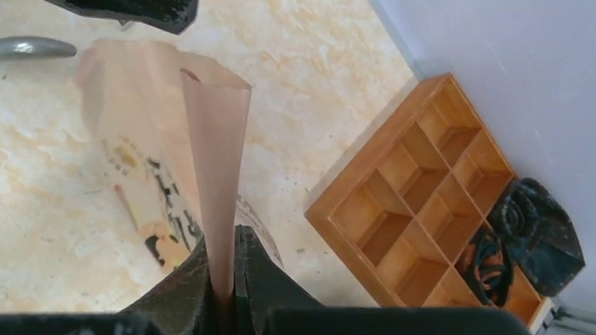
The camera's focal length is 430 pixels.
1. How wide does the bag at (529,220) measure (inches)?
Approximately 5.8 inches
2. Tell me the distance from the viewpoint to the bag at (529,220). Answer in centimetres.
Approximately 57.2 centimetres
